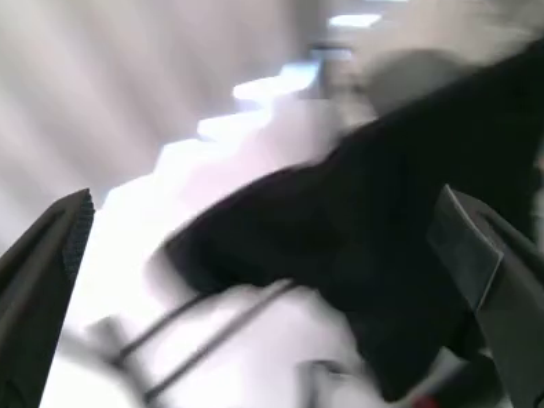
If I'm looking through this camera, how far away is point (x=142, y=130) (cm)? 143.7 cm
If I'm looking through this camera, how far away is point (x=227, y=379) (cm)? 106.1 cm
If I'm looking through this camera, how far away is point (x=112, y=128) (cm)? 134.2 cm
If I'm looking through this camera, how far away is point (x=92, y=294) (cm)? 125.3 cm
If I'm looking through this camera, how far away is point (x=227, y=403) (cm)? 103.0 cm
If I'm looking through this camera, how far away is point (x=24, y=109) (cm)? 111.5 cm
